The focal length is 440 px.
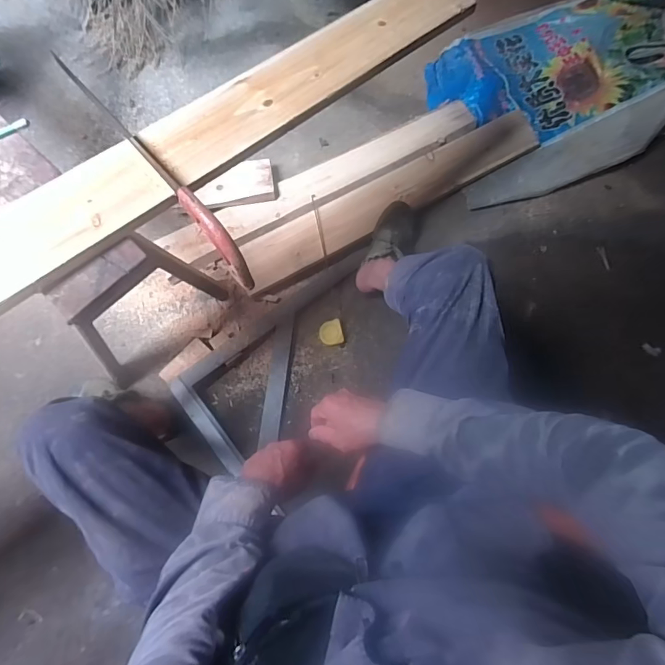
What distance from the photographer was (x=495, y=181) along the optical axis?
3.888 ft

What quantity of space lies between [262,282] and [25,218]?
53.8 centimetres

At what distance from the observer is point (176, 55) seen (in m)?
1.305

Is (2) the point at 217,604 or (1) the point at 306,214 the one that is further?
(1) the point at 306,214

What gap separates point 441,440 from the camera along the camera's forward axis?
0.504 meters

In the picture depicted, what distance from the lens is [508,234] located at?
114.8 cm

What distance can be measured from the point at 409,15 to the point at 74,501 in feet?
2.926

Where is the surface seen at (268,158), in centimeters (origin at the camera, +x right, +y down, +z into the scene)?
(-17.7, -48.3, 120.7)

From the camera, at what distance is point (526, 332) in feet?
3.627

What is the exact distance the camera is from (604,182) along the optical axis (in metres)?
1.187

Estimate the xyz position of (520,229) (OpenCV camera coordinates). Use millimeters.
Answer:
(501, -276, 1162)

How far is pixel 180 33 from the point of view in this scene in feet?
4.260

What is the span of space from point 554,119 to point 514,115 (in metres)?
0.113

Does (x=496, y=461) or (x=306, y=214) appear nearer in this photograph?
(x=496, y=461)

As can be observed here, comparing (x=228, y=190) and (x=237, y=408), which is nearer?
(x=237, y=408)

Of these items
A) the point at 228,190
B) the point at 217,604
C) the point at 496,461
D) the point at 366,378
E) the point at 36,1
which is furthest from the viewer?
the point at 36,1

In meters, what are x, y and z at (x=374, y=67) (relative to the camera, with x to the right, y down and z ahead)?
(0.070, -0.441, 0.725)

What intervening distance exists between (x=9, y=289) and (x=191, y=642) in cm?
47.0

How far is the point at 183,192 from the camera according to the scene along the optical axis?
57.7cm

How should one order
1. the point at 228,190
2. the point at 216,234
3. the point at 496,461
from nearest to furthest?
the point at 496,461
the point at 216,234
the point at 228,190

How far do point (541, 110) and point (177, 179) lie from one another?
1103 millimetres

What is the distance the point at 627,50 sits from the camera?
126.0cm

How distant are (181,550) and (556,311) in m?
1.105
